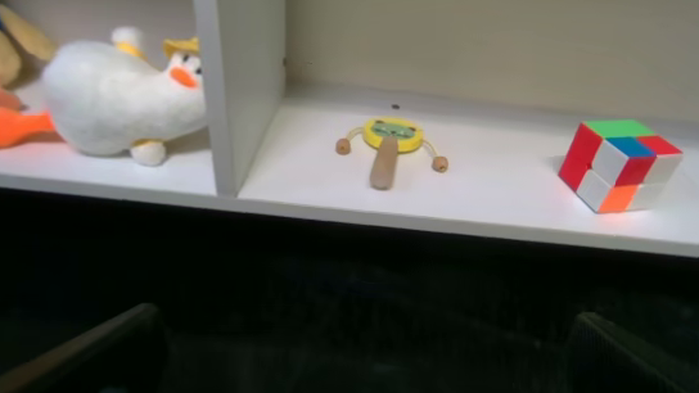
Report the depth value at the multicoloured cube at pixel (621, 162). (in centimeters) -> 27
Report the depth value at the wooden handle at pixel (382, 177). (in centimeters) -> 30
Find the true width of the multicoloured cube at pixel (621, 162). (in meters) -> 0.07
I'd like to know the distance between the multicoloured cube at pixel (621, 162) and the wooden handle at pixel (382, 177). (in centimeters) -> 16
